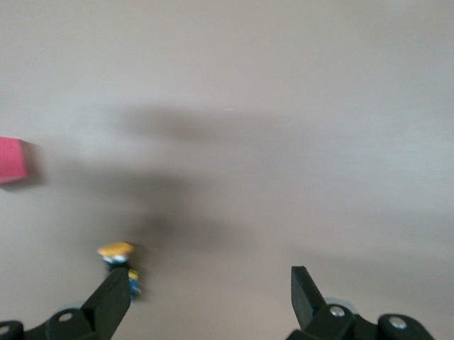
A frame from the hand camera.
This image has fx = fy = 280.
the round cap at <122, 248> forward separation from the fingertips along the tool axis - 20.3 centimeters
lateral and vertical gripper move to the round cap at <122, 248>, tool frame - 13.2 centimeters left; 6.9 centimeters down
